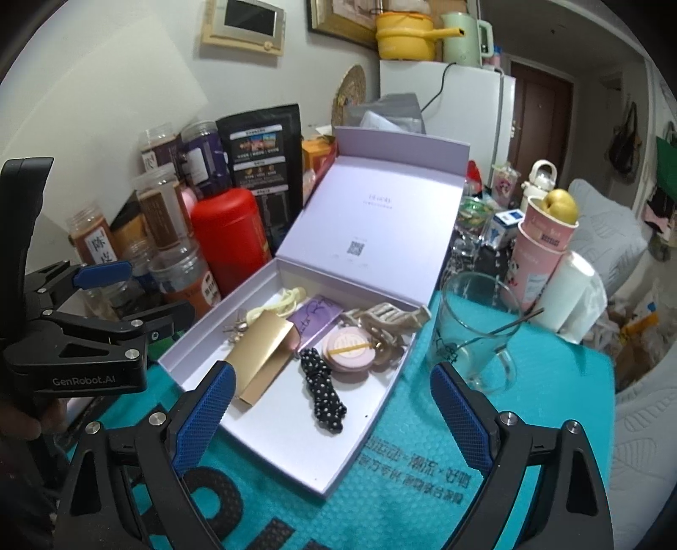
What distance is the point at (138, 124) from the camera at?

approximately 25.6 cm

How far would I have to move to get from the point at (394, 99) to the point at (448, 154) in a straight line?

approximately 25.2 cm

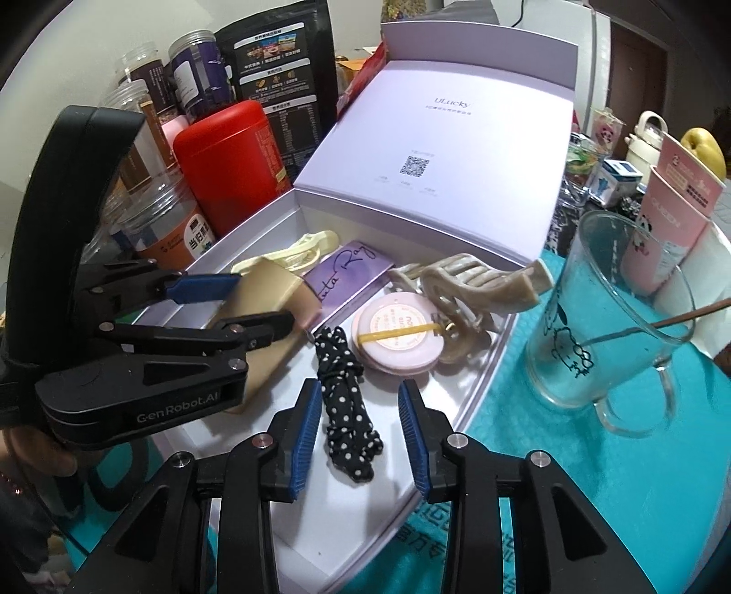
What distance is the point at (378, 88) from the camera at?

approximately 23.4 cm

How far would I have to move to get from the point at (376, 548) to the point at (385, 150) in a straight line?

approximately 26.5 cm

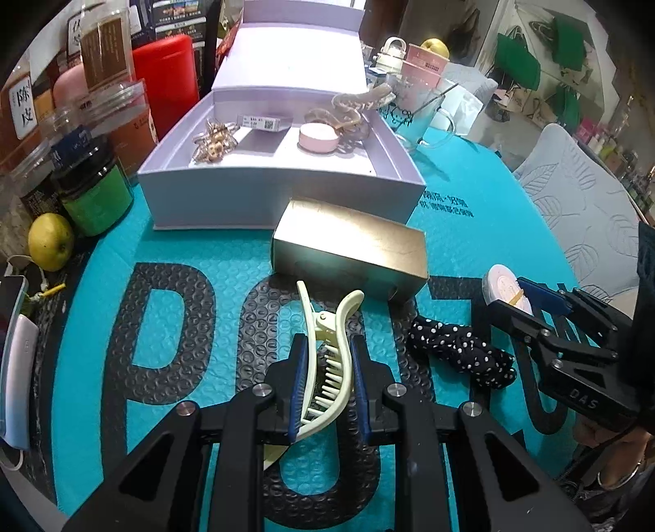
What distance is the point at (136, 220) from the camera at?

approximately 17.9 cm

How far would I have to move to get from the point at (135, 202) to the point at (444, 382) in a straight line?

approximately 31.4 cm

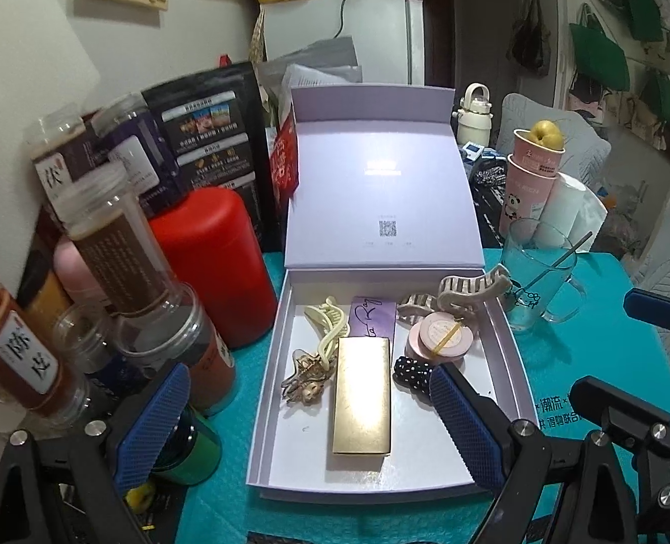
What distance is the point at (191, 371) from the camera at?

approximately 22.0 cm

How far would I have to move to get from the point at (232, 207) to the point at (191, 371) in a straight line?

approximately 14.4 cm

